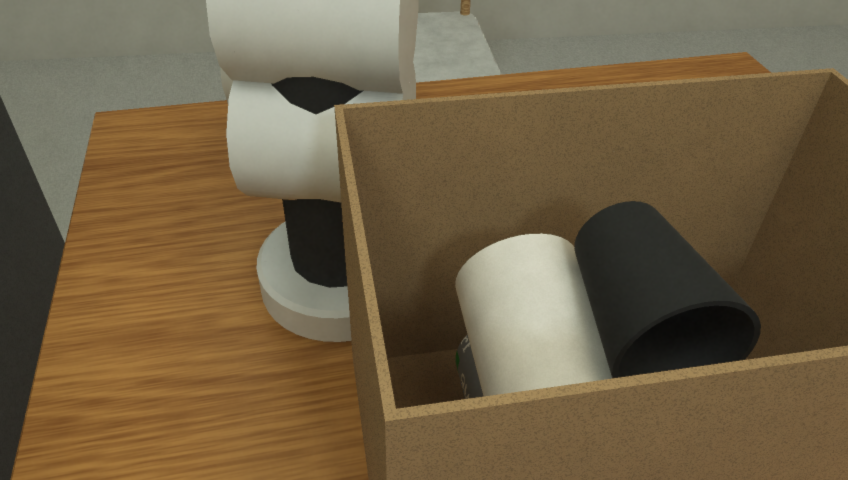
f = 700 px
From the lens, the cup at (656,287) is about 306 mm away.
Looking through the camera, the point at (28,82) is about 2558 mm away.
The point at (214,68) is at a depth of 2667 mm.
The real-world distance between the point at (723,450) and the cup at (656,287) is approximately 72 mm.
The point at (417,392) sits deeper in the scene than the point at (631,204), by 142 mm.
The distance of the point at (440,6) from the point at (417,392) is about 2500 mm.
